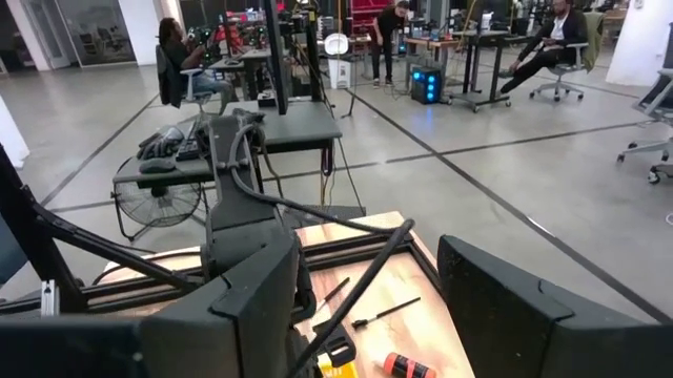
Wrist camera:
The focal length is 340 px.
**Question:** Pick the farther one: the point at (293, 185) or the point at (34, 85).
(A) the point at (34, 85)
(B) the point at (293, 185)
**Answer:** A

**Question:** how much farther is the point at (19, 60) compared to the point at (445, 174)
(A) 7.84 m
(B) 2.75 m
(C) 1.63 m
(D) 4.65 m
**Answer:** B

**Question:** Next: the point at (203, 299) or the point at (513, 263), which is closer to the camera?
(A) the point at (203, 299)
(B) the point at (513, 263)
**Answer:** A

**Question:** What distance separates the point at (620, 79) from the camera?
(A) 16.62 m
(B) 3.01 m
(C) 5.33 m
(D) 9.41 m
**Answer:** C

